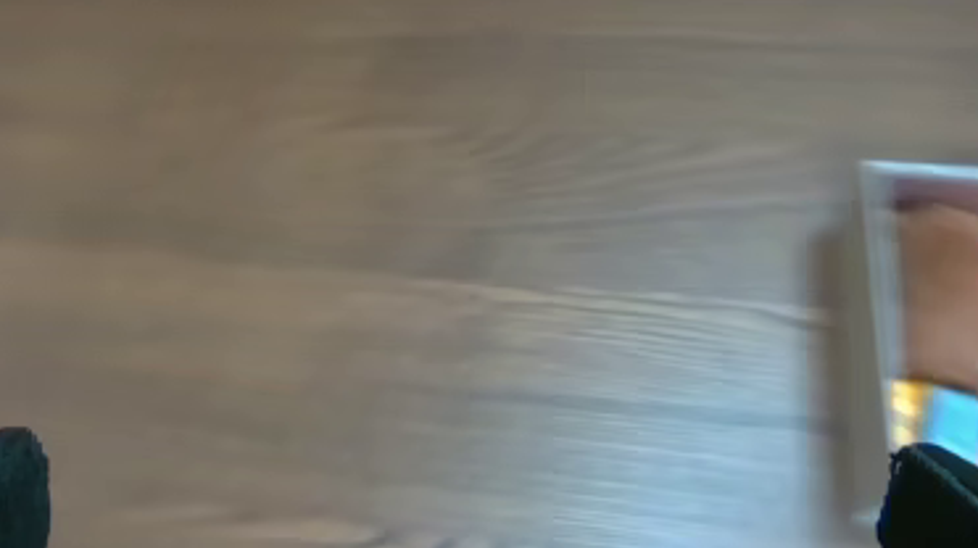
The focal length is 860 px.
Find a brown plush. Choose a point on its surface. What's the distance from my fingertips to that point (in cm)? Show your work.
Where the fingertips would meet: at (466, 474), depth ≈ 9.5 cm
Brown plush: at (963, 343), depth ≈ 46.3 cm
Forward = object depth - fingertip depth = 46.3 - 9.5 = 36.8 cm
Right of the fingertips ≈ 26.7 cm
Down from the fingertips ≈ 6.0 cm
Total distance = √(forward² + right² + down²) = √(36.8² + 26.7² + 6.0²) = 45.9 cm
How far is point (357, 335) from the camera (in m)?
0.571
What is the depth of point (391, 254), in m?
0.596
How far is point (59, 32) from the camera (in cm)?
70.8
